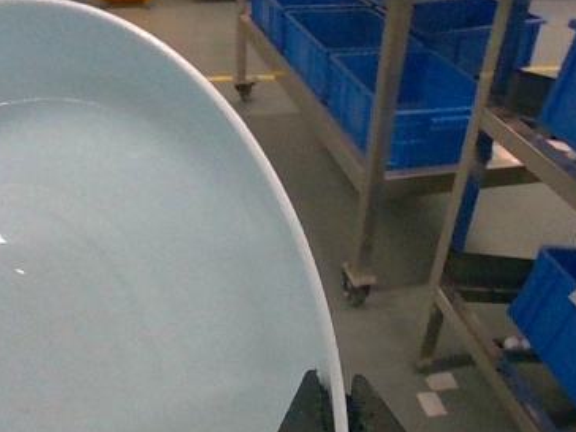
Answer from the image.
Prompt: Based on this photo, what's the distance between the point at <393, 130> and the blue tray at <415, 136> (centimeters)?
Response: Looks like 6.7 centimeters.

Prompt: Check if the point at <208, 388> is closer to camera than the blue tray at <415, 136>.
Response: yes

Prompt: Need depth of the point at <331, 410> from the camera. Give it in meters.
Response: That's 0.084 meters.

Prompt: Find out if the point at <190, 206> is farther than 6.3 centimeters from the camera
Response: yes

